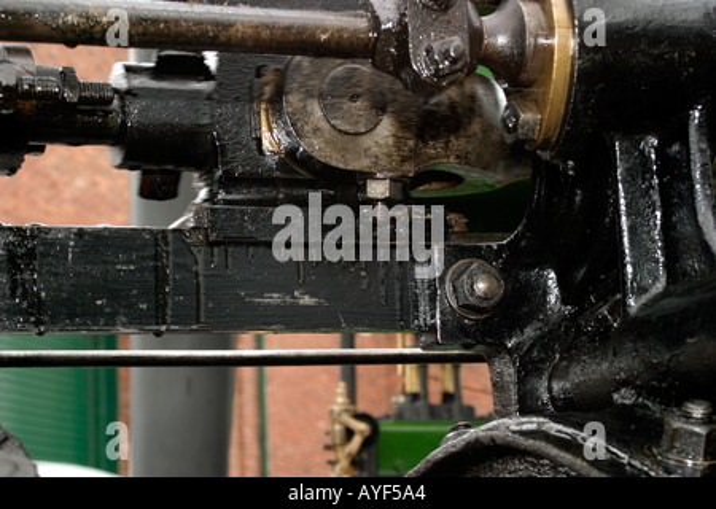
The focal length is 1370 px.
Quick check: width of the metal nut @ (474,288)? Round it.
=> Around 0.05 meters
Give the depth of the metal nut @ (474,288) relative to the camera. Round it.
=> Around 1.16 meters
